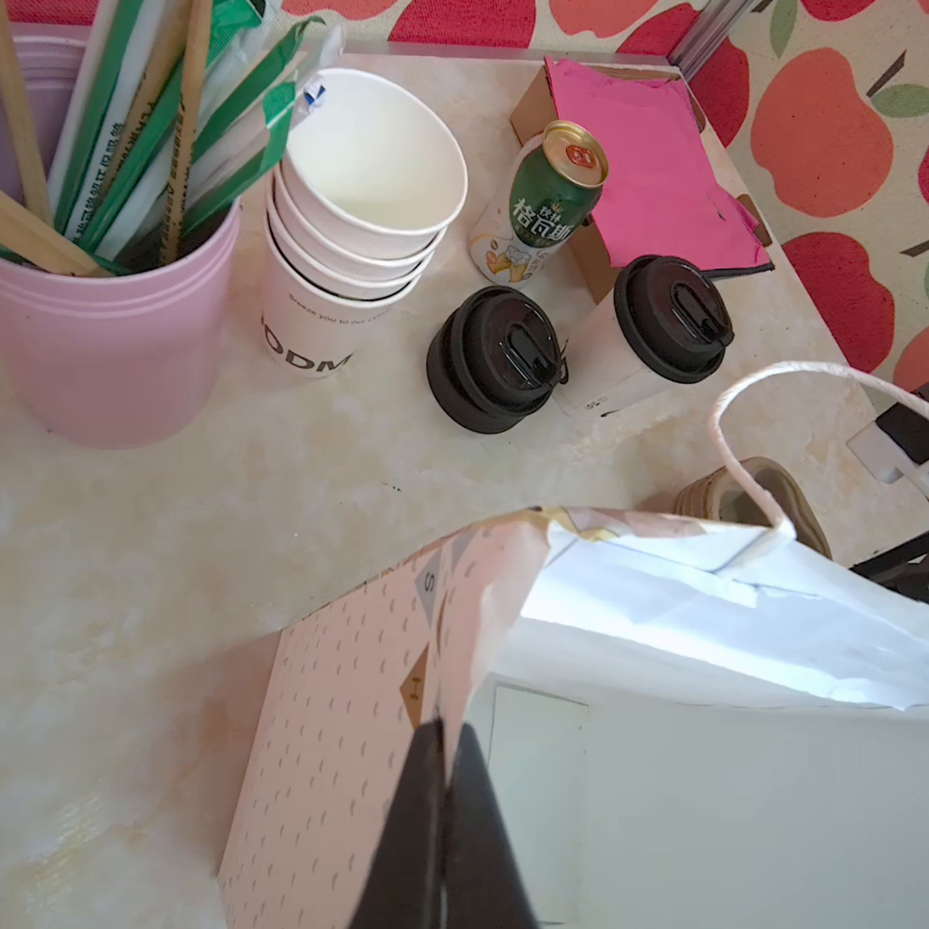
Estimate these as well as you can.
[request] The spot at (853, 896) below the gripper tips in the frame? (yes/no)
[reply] yes
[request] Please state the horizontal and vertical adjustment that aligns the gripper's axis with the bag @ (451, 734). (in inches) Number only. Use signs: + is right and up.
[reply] (0.1, 0.4)
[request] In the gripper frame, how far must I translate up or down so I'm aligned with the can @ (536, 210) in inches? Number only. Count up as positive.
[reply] 1.3
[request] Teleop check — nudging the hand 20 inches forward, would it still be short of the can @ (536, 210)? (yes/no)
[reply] no
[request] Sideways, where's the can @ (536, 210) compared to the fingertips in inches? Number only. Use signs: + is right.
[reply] 2.9
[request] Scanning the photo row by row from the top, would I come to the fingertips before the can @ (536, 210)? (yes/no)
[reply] no
